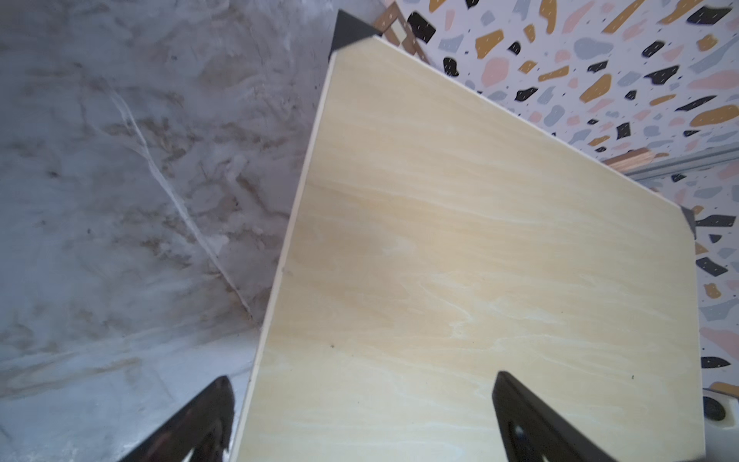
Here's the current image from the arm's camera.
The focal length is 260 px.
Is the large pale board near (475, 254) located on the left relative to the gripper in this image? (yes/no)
no
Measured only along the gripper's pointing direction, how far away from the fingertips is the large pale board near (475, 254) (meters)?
Around 0.099 m forward.
